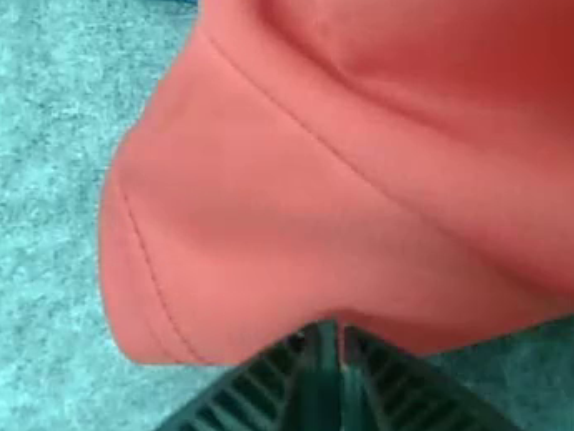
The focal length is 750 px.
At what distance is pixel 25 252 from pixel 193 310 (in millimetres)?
48

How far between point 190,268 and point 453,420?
0.059m

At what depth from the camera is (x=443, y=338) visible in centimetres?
12.9

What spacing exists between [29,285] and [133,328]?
29mm

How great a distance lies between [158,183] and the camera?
141 mm

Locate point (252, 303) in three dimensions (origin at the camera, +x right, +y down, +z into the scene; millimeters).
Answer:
(-6, 16, 136)

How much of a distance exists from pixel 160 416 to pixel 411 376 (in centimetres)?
6.4

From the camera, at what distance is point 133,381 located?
0.517 ft

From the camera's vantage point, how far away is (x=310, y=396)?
11.7cm

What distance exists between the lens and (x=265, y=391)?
109mm

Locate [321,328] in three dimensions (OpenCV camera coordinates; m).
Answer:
(0.006, 0.019, 0.125)

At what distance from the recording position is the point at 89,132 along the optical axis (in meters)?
0.174

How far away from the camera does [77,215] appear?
16.9 centimetres

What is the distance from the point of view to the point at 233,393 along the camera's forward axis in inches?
4.26

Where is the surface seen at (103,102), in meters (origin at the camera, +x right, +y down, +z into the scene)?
(-0.041, -0.025, 0.176)

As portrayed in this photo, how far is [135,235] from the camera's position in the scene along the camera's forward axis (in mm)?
145

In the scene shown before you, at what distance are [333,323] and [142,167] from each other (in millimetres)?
47
